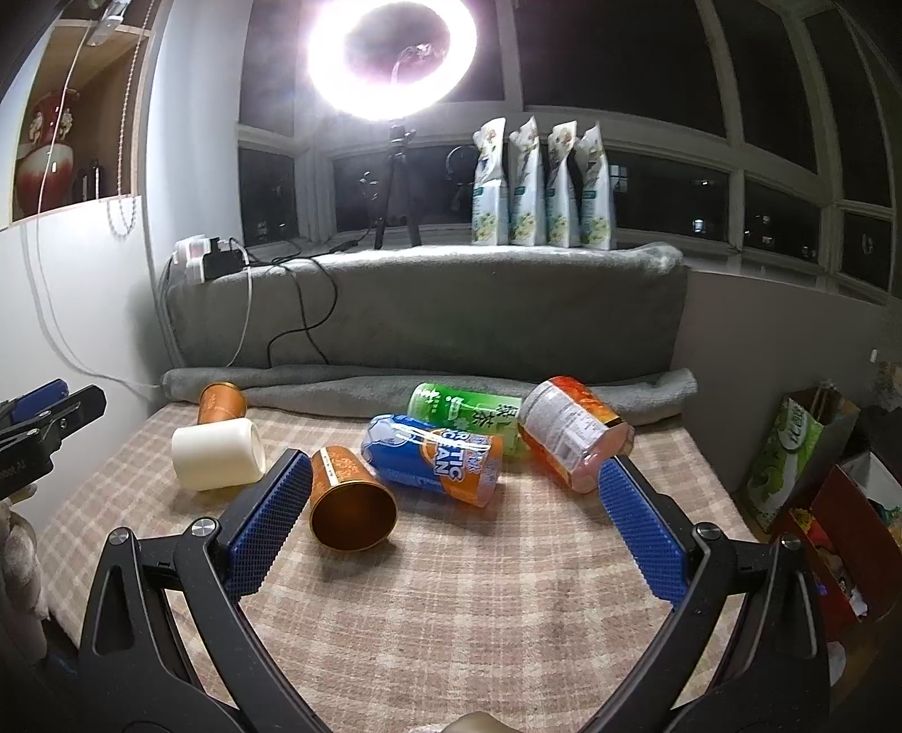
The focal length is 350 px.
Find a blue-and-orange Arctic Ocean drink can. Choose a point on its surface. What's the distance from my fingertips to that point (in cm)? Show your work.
Where the fingertips would meet: pixel (456, 452), depth ~ 12.9 cm
Blue-and-orange Arctic Ocean drink can: pixel (409, 451), depth ~ 29.5 cm
Forward = object depth - fingertip depth = 29.5 - 12.9 = 16.6 cm
Right of the fingertips ~ -4.0 cm
Down from the fingertips ~ 4.6 cm
Straight-line distance = sqrt(forward**2 + right**2 + down**2) = sqrt(16.6**2 + (-4.0)**2 + 4.6**2) = 17.7 cm
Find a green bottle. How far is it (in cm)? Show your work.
Pixel: (443, 405)
Opposite edges: (407, 408), (517, 426)
Span in the image = sqrt((517 - 407)**2 + (426 - 408)**2) = 111 px
Real span ~ 11.5 cm
Distance = focal length * real span / span in the image = 350 * 11.5 / 111 = 36.3 cm
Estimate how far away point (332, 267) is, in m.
0.425
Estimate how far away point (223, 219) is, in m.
0.648
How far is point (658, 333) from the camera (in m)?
0.403
